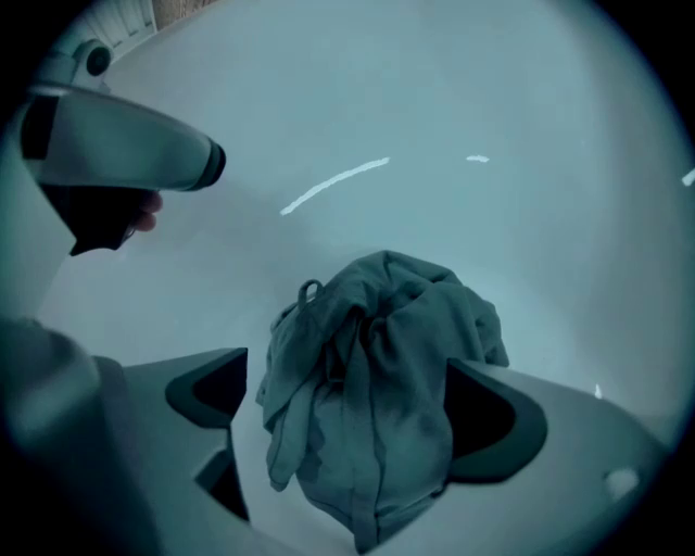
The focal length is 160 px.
How far back from the lens is pixel 200,349 in cm?
20.3 cm
